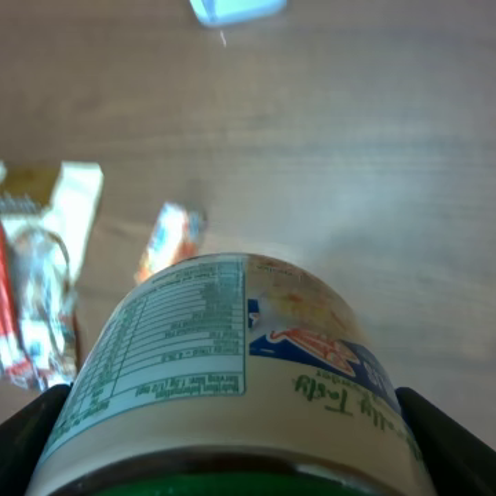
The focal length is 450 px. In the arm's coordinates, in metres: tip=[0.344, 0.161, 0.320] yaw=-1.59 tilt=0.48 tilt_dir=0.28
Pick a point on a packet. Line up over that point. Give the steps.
Packet: pixel (8, 338)
Spot straight below the gripper: (237, 409)
Error right in the picture ≈ -0.271 m
Error up in the picture ≈ -0.047 m (measured in the arm's xy plane; from this camera angle, the point appears above the landing spot)
Picture right, in the arm's axes = (cos(yaw), sin(yaw)) = (cos(-1.59), sin(-1.59)) = (-0.019, -1.000)
Picture up, in the arm's axes = (-sin(yaw), cos(yaw)) = (1.000, -0.019)
Move = error right * picture right + error up * picture up = -0.271 * (-0.019, -1.000) + (-0.047) * (1.000, -0.019) = (-0.042, 0.272) m
Goal = tip + move = (0.344, 0.161) + (-0.042, 0.272) = (0.302, 0.433) m
Distance to move = sqrt((-0.042)^2 + 0.272^2) = 0.275 m
Already lined up (within 0.02 m)? 0.275 >= 0.02, so no
